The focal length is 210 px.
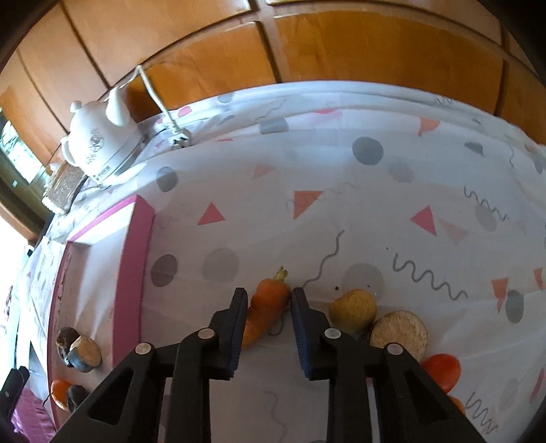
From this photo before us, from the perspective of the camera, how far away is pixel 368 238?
14.0 centimetres

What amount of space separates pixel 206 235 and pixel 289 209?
0.238 feet

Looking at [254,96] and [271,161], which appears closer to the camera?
[271,161]

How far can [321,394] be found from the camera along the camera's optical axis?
9.5cm

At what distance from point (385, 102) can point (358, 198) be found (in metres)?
0.157

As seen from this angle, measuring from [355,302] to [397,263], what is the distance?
0.052 meters

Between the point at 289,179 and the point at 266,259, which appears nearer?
the point at 266,259

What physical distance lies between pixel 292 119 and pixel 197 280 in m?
0.174

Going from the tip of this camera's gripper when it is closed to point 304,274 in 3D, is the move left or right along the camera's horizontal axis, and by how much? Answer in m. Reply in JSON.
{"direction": "right", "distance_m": 0.024}

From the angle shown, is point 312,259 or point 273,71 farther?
point 273,71

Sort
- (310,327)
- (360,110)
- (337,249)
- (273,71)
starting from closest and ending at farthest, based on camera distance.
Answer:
(310,327), (337,249), (360,110), (273,71)

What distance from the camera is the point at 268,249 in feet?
0.506

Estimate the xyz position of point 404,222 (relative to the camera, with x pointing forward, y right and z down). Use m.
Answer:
(0.138, 0.105, -0.012)

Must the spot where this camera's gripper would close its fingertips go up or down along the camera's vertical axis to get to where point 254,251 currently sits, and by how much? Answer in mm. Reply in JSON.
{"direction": "up", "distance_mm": 26}

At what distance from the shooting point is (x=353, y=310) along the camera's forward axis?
100mm

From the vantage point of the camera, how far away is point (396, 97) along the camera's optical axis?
20.0 cm

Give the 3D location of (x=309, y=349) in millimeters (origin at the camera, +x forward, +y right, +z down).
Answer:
(71, 16, 43)

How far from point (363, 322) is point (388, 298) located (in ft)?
0.109

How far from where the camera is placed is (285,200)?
174 mm

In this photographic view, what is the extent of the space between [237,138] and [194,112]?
0.603 ft

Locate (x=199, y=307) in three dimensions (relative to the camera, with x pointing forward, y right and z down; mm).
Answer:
(141, -50, 51)

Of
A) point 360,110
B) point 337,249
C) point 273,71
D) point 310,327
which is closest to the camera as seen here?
point 310,327

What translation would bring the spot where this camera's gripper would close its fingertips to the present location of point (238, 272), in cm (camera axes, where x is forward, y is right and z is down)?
(2.1, -2.3, -1.2)

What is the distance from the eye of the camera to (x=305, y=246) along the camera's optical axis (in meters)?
0.149

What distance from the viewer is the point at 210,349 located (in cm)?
7.1

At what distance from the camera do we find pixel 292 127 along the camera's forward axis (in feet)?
0.617

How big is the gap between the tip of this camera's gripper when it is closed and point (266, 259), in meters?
0.030
